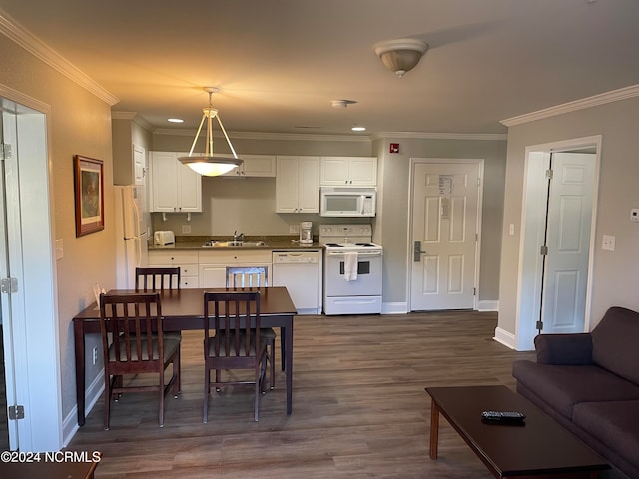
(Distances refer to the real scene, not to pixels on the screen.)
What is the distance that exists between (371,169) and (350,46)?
3815 mm

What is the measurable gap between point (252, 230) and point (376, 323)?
2.24 m

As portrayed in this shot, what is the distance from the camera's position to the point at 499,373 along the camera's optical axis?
424cm

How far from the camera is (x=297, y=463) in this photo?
9.08 feet

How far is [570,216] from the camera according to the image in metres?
4.75

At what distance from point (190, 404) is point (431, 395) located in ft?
6.10

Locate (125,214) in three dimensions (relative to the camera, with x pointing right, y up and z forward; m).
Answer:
(-1.78, 0.23, 4.18)

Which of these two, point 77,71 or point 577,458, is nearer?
point 577,458

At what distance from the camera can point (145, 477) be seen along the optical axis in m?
2.60

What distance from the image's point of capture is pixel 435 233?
624 centimetres

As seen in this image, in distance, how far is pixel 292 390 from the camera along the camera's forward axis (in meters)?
3.65

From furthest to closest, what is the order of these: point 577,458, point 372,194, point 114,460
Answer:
point 372,194
point 114,460
point 577,458

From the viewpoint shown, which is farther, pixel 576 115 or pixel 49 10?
pixel 576 115

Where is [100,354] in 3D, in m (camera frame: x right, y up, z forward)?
(-1.79, -0.94, 3.71)

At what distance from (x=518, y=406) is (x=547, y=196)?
9.15ft

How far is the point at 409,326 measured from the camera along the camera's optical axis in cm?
570

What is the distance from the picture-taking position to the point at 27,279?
271 centimetres

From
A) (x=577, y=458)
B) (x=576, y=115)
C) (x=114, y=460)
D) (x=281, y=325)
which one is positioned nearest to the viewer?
(x=577, y=458)

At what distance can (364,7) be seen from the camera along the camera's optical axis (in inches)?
79.8

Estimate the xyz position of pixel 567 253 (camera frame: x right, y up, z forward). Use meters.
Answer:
(2.61, -0.15, 4.78)

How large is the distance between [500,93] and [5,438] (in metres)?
4.39

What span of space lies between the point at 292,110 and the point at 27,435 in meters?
3.42

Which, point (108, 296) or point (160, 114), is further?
point (160, 114)
